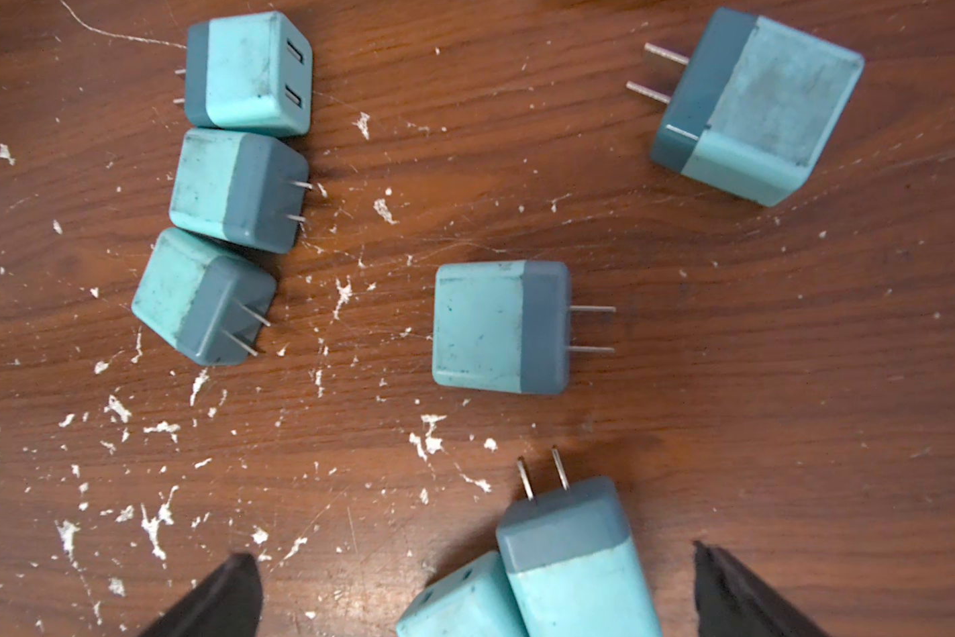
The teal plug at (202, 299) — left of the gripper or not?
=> yes
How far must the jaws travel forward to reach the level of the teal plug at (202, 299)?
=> It's 106 millimetres.
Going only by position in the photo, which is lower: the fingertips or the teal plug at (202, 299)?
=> In the photo, the fingertips appear lower than the teal plug at (202, 299).
